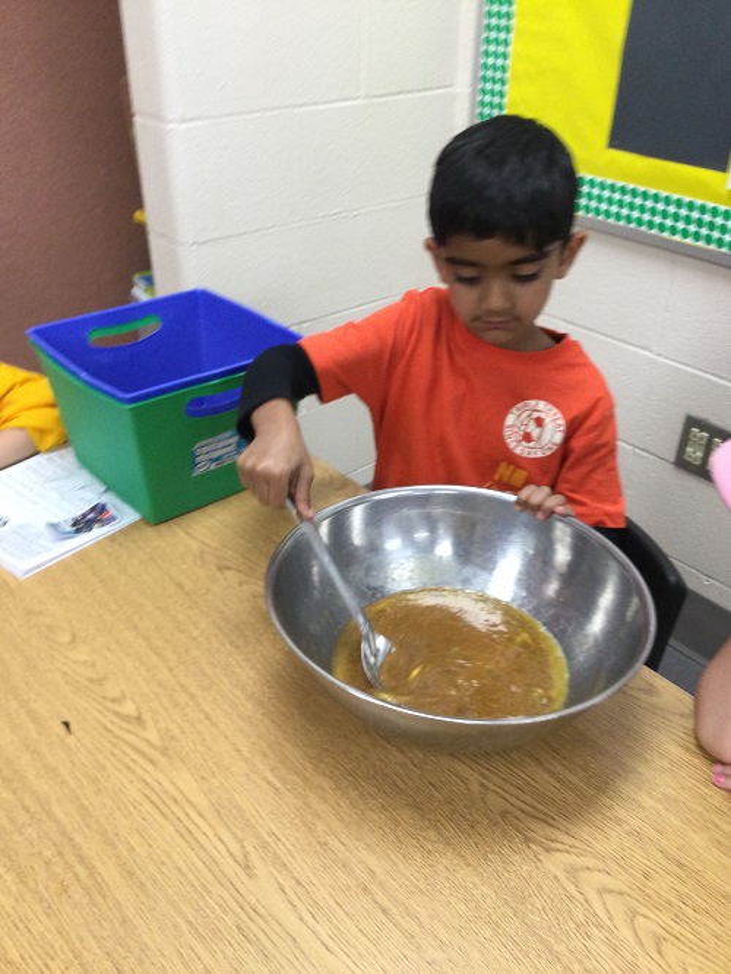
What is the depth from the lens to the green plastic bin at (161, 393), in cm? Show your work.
Edges: (28, 339), (297, 339)
Actual size across the line of sight ≈ 33.4 cm
Size in the image = 297 − 28 = 269 px
Focal length ≈ 800 px
Depth = focal length × actual size / size in the image = 800 × 33.4 / 269 = 99.3 cm
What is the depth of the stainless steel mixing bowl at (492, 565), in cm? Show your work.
Edges: (270, 616), (656, 619)
Actual size across the line of sight ≈ 39.7 cm
Size in the image = √((656 − 270)² + (619 − 616)²) = 386 px
Depth = focal length × actual size / size in the image = 800 × 39.7 / 386 = 82.3 cm
